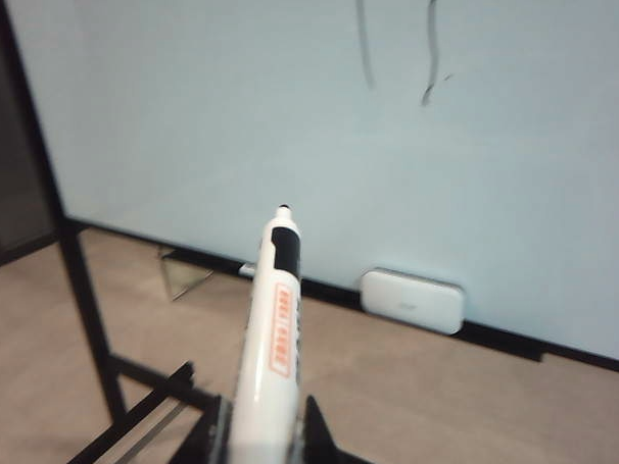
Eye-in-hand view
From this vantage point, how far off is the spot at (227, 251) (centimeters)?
76.3
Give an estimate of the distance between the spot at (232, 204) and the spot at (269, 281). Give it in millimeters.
595
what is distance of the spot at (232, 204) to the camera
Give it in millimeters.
717
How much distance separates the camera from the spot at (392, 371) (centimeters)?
150.0
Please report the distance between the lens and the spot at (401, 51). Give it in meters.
0.500
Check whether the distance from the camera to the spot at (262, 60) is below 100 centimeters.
yes
